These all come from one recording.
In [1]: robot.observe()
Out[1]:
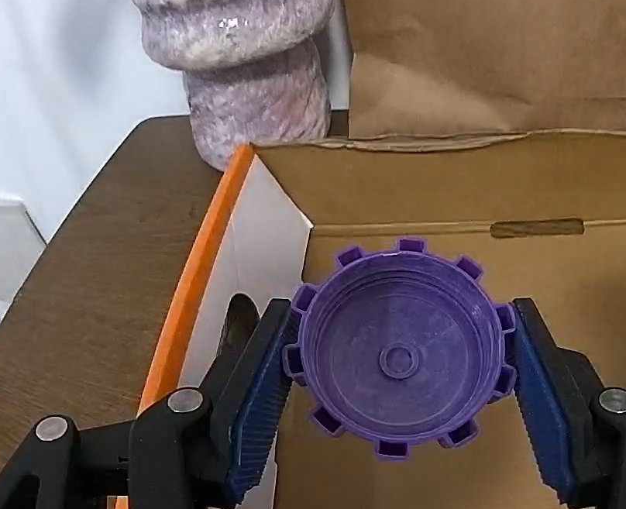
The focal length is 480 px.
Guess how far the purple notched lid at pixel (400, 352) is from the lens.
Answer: 106 millimetres
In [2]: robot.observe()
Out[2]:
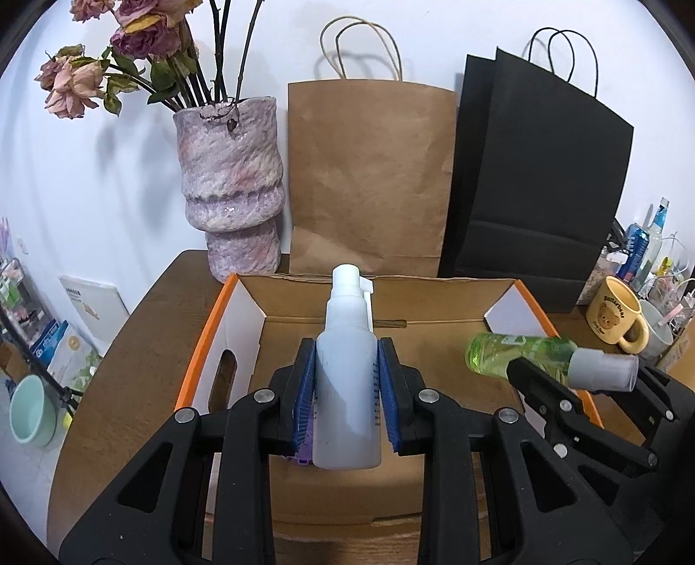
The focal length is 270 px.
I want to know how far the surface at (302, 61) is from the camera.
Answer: 259 millimetres
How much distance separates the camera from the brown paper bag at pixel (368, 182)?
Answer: 295 millimetres
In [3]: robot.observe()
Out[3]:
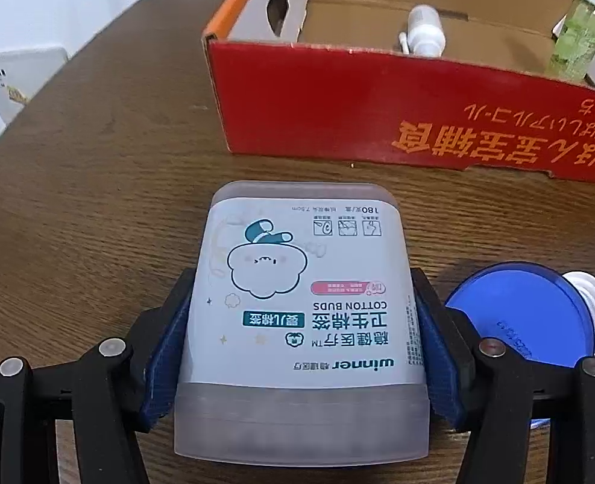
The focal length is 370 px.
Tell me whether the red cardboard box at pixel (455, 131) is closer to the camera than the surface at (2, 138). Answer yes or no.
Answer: yes
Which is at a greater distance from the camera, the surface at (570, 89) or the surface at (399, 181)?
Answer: the surface at (399, 181)
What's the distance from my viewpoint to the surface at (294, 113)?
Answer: 163 millimetres
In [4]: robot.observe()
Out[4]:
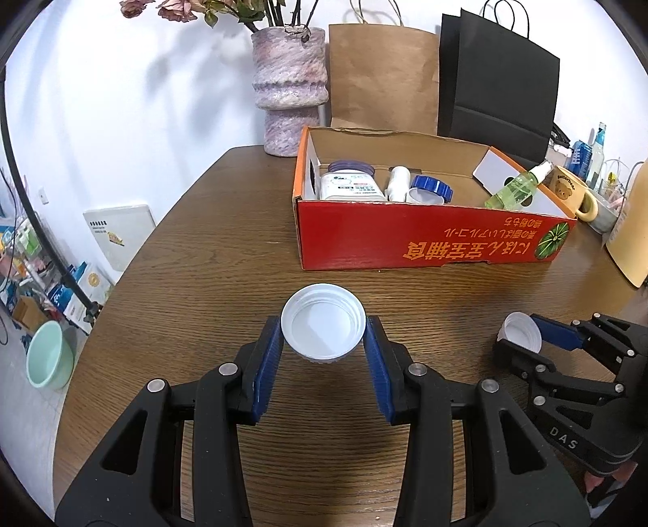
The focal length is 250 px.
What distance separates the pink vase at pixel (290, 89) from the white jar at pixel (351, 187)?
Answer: 224 millimetres
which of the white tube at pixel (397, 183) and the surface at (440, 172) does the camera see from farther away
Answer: the surface at (440, 172)
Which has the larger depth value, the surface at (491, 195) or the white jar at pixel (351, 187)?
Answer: the surface at (491, 195)
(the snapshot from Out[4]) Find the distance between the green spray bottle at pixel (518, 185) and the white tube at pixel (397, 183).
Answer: 169 millimetres
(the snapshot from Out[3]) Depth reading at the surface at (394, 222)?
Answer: 104 millimetres
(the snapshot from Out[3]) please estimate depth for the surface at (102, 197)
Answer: 180 millimetres
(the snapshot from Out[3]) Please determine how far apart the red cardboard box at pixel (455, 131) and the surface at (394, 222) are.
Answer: 86 millimetres
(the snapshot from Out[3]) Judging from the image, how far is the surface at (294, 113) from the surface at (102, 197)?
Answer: 112 millimetres
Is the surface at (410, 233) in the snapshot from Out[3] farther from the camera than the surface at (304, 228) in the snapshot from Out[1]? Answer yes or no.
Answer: no
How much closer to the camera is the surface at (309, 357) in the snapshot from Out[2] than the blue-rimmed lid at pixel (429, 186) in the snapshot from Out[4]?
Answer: 161 millimetres
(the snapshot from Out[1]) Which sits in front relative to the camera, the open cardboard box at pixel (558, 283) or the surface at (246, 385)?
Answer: the surface at (246, 385)
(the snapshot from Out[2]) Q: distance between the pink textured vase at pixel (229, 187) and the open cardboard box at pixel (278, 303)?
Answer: 135 millimetres
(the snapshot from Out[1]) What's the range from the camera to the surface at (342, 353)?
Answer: 106 millimetres
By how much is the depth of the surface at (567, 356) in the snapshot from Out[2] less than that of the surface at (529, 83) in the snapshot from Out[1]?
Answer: 163 millimetres
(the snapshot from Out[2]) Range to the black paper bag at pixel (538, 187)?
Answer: 233 millimetres
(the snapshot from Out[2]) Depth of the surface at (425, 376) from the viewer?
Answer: 249 millimetres
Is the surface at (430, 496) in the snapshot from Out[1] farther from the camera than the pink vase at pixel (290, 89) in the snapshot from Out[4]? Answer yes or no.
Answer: no
